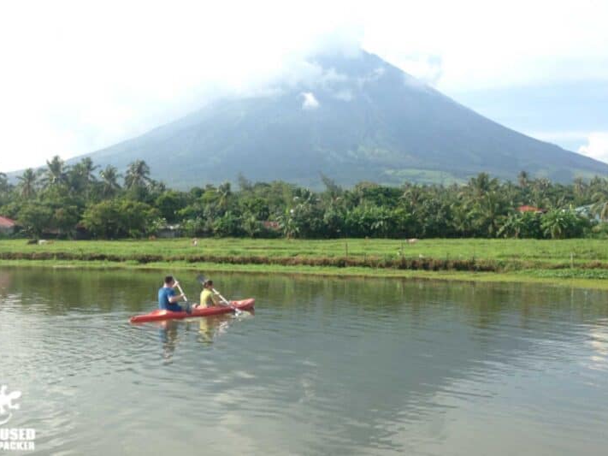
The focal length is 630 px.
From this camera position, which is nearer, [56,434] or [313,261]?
[56,434]

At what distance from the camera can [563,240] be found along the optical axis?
1789 inches

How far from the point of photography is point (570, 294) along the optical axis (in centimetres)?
2329

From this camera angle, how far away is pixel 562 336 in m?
14.6

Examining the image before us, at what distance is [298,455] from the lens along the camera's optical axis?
718cm

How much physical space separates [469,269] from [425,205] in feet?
96.4

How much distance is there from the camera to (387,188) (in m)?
77.3

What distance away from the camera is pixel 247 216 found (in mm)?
60591

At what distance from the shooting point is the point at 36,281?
2760cm

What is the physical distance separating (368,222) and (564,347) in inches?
1775

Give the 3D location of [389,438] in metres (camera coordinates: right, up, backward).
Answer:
(1.05, -2.58, -7.76)

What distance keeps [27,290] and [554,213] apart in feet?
141

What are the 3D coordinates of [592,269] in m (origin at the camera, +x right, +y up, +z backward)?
(13.49, -1.92, -29.71)

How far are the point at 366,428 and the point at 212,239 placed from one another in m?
49.1

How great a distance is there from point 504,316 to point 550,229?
37522mm

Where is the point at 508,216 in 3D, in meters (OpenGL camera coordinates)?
(18.41, 1.08, -57.06)

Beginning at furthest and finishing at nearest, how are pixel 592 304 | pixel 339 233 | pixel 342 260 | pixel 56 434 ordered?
pixel 339 233
pixel 342 260
pixel 592 304
pixel 56 434

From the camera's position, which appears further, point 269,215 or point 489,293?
point 269,215

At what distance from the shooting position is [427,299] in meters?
21.3

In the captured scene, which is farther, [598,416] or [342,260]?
[342,260]

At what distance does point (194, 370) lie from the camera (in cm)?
1083

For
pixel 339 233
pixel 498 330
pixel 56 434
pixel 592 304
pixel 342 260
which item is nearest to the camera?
pixel 56 434

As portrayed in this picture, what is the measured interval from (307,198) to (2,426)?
6111 cm
